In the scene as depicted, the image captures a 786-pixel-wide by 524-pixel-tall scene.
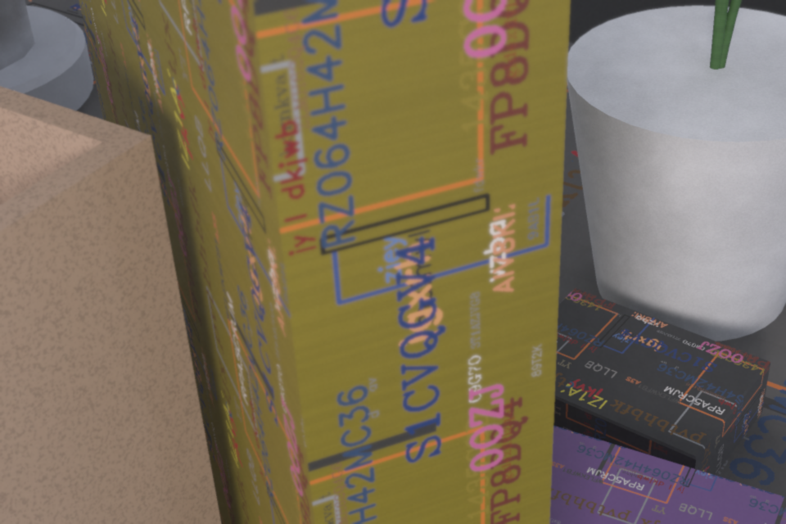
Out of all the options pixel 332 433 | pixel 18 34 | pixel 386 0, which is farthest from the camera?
pixel 18 34

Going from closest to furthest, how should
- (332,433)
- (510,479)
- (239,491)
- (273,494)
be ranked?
(332,433) → (510,479) → (273,494) → (239,491)

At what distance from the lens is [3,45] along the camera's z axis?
71.1 centimetres

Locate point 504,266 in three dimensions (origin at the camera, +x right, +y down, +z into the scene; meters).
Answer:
(0.020, 0.001, 0.227)

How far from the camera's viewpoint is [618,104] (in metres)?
0.490

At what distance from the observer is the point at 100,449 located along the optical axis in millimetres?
279

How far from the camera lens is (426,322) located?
22.7 centimetres

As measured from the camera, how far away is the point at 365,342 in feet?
0.734

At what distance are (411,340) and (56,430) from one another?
8.6 centimetres

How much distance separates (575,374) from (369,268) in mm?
284

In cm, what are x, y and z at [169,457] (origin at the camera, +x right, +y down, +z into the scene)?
(-5.4, 4.8, 30.2)

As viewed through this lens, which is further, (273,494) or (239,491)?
(239,491)

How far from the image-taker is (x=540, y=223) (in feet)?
0.737

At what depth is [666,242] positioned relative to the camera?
50.7 cm

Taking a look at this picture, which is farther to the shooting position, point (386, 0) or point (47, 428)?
point (47, 428)

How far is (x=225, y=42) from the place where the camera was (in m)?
0.206

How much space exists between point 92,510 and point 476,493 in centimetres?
9.0

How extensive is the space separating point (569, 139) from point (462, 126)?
0.492 meters

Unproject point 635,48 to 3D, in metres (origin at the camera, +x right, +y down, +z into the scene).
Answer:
(0.104, -0.091, 0.530)

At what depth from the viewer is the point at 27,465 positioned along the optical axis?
0.260 meters

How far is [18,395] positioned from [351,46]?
111 mm

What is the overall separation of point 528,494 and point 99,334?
9.8cm

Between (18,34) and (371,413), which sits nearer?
(371,413)
